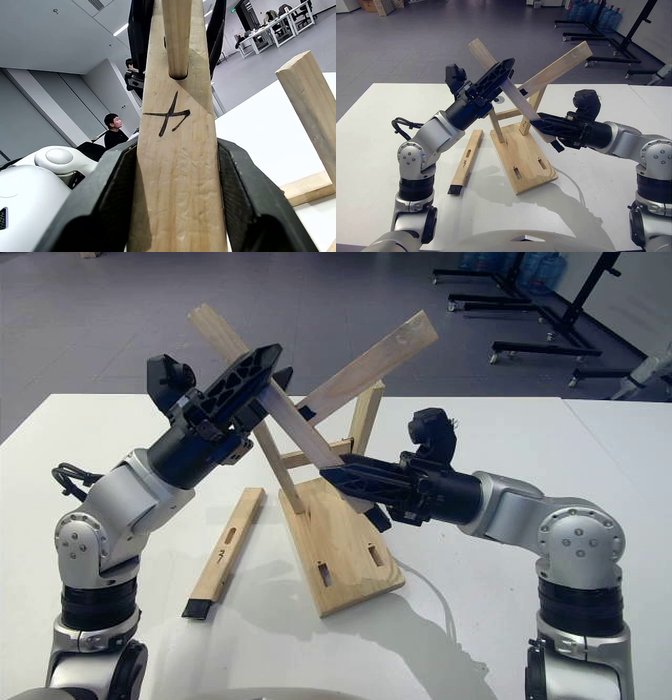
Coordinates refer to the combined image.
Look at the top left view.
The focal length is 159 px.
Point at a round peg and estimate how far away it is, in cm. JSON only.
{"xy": [176, 37], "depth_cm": 7.8}
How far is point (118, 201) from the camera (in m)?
0.062
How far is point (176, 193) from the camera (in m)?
0.073
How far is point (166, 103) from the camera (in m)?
0.091
